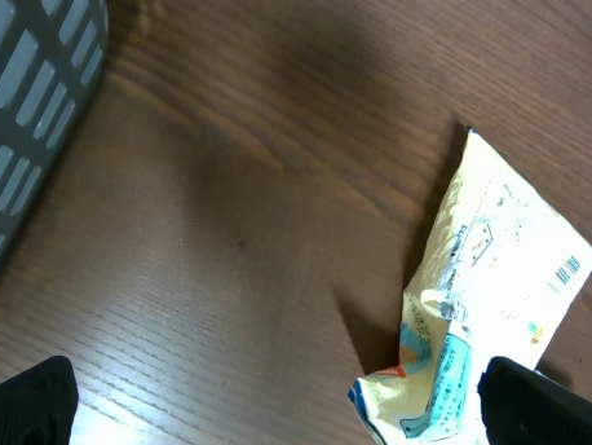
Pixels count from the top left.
**left/right distance from the fingertips to the yellow-white pouch**
right by 13.9 centimeters

**Would a 7 centimeters advance of the TCP along its approach vector fall short of the yellow-white pouch?**
yep

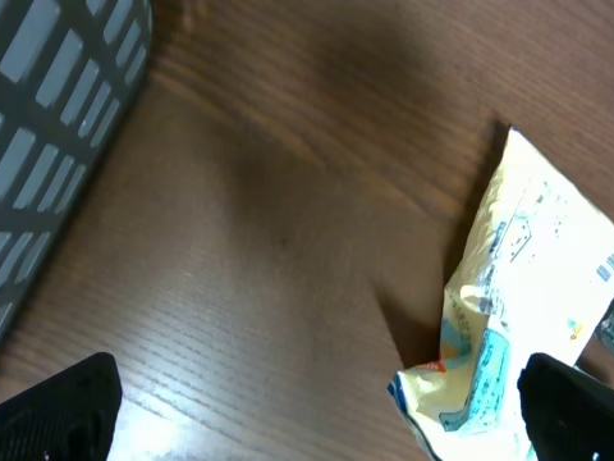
**left/right distance from the fingertips to the yellow-white pouch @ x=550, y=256**
right by 14.1 centimeters

**Would a 9 centimeters advance of the TCP along its approach vector fall short of the yellow-white pouch?**
yep

